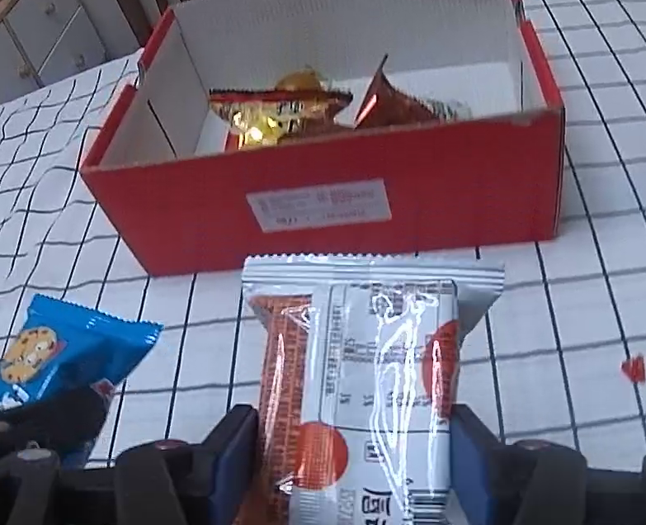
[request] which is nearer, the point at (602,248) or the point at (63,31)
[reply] point at (602,248)
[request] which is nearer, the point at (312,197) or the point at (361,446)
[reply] point at (361,446)
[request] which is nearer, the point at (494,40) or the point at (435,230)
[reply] point at (435,230)
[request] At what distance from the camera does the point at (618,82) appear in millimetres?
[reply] 439
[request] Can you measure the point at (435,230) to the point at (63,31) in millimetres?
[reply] 1042
